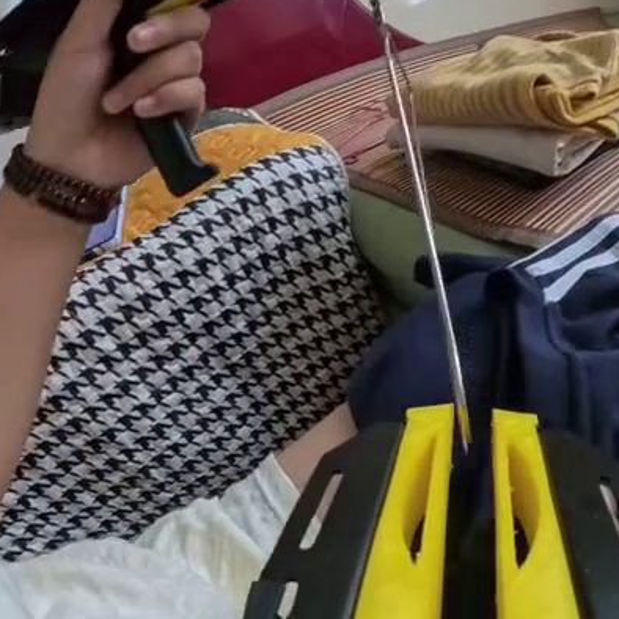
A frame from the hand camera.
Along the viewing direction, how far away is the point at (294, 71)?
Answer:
1017 mm
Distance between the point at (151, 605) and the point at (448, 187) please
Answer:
638 mm
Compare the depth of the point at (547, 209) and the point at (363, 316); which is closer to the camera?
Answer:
The point at (547, 209)
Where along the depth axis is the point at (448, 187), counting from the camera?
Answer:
654 mm
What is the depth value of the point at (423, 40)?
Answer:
1126 mm
